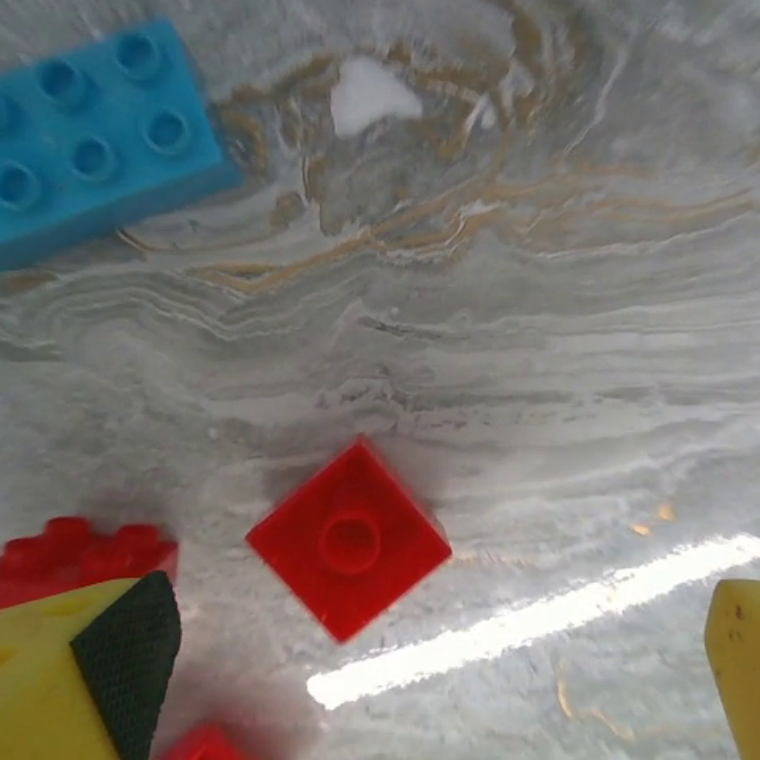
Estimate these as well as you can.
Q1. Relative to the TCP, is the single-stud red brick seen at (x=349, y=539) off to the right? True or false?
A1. False.

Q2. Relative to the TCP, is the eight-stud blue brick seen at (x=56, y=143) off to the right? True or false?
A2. False.

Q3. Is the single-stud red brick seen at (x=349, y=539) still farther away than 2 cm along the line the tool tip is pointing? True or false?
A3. True.

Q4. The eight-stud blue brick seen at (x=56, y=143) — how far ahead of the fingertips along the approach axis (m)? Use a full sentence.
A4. The approach-axis offset between the TCP and the eight-stud blue brick seen at (x=56, y=143) is 0.066 m.

